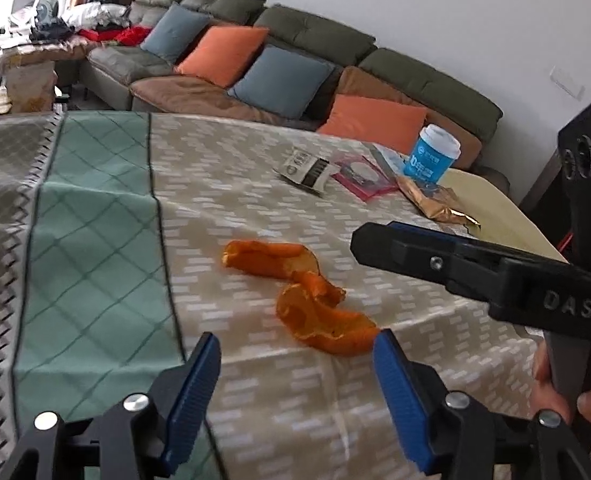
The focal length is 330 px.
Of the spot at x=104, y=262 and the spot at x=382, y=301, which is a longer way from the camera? The spot at x=382, y=301
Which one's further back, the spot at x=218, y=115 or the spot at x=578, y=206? The spot at x=218, y=115
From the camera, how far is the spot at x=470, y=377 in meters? 0.178m
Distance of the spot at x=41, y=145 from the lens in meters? 0.200m
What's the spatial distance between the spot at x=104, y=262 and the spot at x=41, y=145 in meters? 0.140m
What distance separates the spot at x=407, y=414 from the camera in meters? 0.077m
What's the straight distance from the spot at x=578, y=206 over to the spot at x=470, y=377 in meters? 0.125m
